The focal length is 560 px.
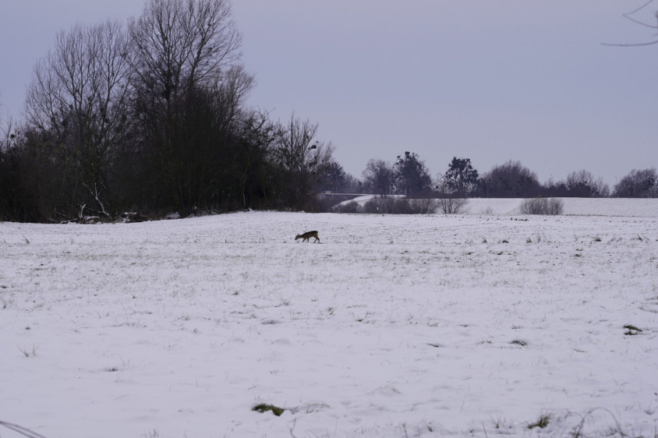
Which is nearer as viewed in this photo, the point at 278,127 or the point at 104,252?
the point at 104,252

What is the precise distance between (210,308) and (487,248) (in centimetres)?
1197

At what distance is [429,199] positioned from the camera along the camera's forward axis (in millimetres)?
65464

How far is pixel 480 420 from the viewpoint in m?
4.61

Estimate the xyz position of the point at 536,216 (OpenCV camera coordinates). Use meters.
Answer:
(12.54, -0.16, 34.49)

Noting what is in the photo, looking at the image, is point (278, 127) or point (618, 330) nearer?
point (618, 330)

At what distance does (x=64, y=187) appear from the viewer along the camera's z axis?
41.7m

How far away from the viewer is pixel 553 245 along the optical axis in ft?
61.4

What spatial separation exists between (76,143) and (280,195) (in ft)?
52.7

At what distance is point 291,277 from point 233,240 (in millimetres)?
11664

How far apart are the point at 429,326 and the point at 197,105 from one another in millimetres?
35418

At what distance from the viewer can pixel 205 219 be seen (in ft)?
118

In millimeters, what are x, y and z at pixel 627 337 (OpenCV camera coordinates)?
(3859, 1529, 7383)

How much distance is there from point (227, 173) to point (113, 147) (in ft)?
30.0

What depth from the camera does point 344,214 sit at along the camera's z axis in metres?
38.7

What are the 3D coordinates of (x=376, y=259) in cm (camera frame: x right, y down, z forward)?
(131, 115, 1576)

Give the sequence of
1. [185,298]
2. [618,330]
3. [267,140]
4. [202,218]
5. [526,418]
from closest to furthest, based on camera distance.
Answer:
[526,418] < [618,330] < [185,298] < [202,218] < [267,140]

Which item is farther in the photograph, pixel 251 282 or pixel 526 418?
pixel 251 282

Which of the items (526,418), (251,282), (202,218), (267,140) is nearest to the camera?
(526,418)

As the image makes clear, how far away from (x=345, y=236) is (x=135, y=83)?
26.4 meters

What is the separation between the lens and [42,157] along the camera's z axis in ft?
130

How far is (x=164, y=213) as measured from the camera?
41890 millimetres

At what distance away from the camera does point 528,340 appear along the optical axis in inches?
286
